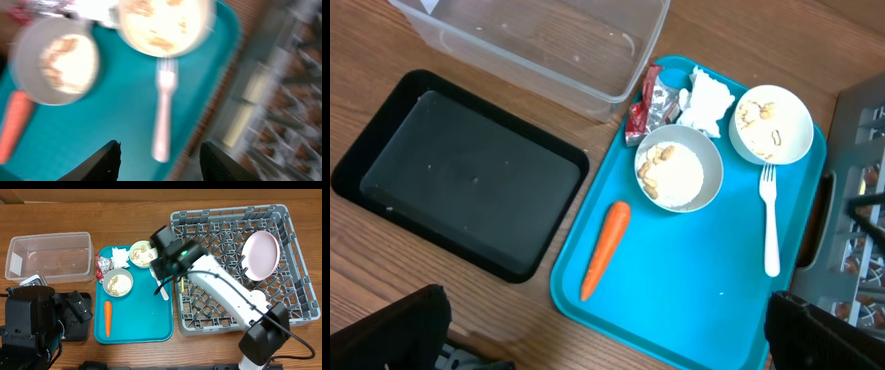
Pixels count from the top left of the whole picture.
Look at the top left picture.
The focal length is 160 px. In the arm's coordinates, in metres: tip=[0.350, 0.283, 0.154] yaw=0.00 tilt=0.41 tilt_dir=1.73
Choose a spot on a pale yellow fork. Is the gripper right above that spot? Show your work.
Pale yellow fork: pixel (163, 120)
Spot straight below the gripper: (167, 110)
Gap right in the image: about -0.005 m
Gap up in the image: about -0.015 m
Image right, in the arm's axes = (cos(yaw), sin(yaw)) = (cos(0.00), sin(0.00)) = (1.000, 0.000)
Image up, in the arm's axes = (-sin(yaw), cos(yaw)) = (0.000, 1.000)
Move = gap right * image right + gap up * image up = -0.005 * (1.000, 0.000) + (-0.015) * (0.000, 1.000) = (-0.005, -0.015) m
Goal = tip + move = (0.350, 0.283) + (-0.005, -0.015) = (0.345, 0.268) m
Length of the move = sqrt((-0.005)^2 + (-0.015)^2) = 0.016 m
Lined up (within 0.02 m)? 0.016 < 0.02, so yes
